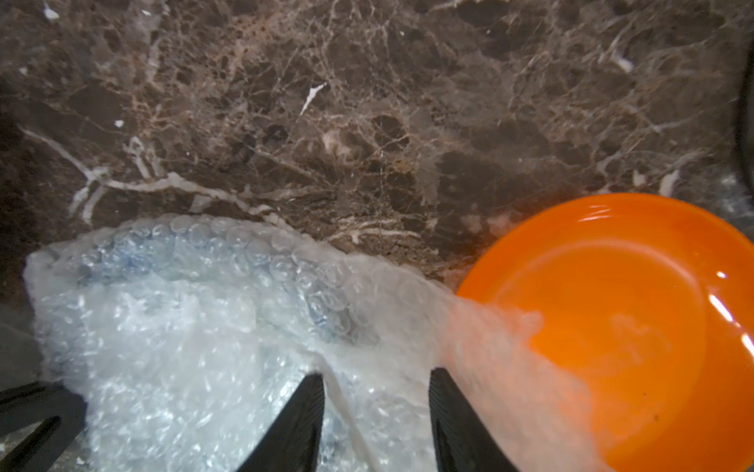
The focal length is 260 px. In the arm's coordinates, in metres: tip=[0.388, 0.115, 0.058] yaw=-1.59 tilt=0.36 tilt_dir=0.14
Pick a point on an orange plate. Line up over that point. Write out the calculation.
Orange plate: at (632, 269)
Going straight down, the gripper lands at: (382, 326)
Error right in the image ≈ 0.116 m
Error up in the image ≈ 0.033 m
Image right, in the arm's axes = (cos(yaw), sin(yaw)) = (cos(-1.59), sin(-1.59)) = (-0.019, -1.000)
Image up, in the arm's axes = (-sin(yaw), cos(yaw)) = (1.000, -0.019)
Move = error right · image right + error up · image up = 0.116 · (-0.019, -1.000) + 0.033 · (1.000, -0.019) = (0.031, -0.117) m
Target = tip + move = (0.388, 0.115) + (0.031, -0.117) = (0.419, -0.002) m
Distance to move = √(0.031² + (-0.117)²) = 0.121 m
Lined up to begin with (within 0.02 m)? 0.121 ≥ 0.02, so no
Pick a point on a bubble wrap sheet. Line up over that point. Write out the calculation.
Bubble wrap sheet: at (192, 313)
Going straight down, the gripper lands at: (382, 326)
Error right in the image ≈ -0.097 m
Error up in the image ≈ 0.008 m
Image right, in the arm's axes = (cos(yaw), sin(yaw)) = (cos(-1.59), sin(-1.59)) = (-0.019, -1.000)
Image up, in the arm's axes = (-sin(yaw), cos(yaw)) = (1.000, -0.019)
Move = error right · image right + error up · image up = -0.097 · (-0.019, -1.000) + 0.008 · (1.000, -0.019) = (0.010, 0.097) m
Target = tip + move = (0.388, 0.115) + (0.010, 0.097) = (0.398, 0.212) m
Distance to move = √(0.010² + 0.097²) = 0.098 m
Lined up to begin with (within 0.02 m)? 0.098 ≥ 0.02, so no
